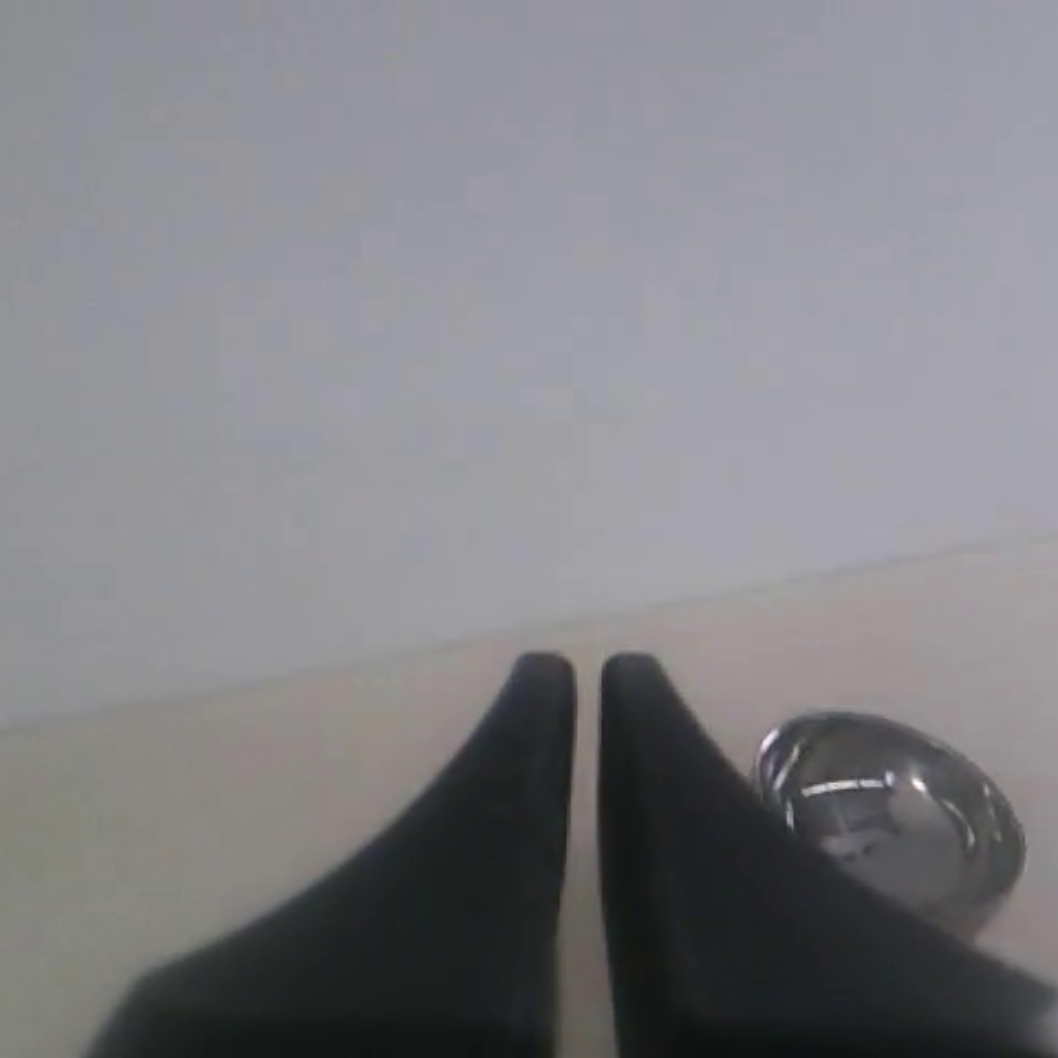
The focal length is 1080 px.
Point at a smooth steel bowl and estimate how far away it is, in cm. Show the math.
Location: (909, 816)
Opposite edges: (771, 733), (1016, 881)
Size in pixels = √((1016 − 771)² + (881 − 733)²) = 286 px
True size ≈ 14.1 cm
Distance = focal length × true size / size in pixels = 1080 × 14.1 / 286 = 53.2 cm
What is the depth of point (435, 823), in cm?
8.0
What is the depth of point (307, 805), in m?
0.599
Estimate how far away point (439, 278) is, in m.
0.589
